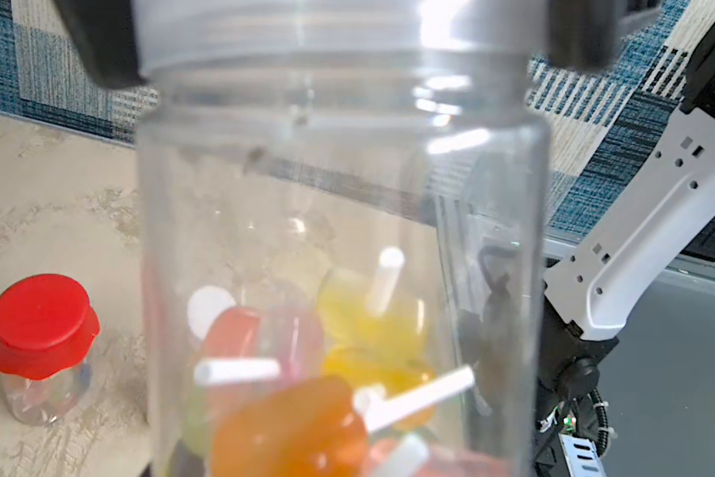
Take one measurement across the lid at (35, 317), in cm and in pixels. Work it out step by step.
Physical span ≈ 6.9 cm
Edge pixels: (20, 281), (58, 371)
Span in pixels = √((58 − 20)² + (371 − 281)²) = 98 px
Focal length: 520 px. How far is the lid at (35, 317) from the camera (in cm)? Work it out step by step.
Distance = focal length × physical span / span in pixels = 520 × 6.9 / 98 = 36.6 cm
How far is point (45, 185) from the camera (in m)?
0.611
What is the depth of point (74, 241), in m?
0.560
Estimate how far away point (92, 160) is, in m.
0.663
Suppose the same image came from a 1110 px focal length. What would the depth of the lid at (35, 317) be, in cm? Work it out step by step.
Distance = focal length × physical span / span in pixels = 1110 × 6.9 / 98 = 78.2 cm
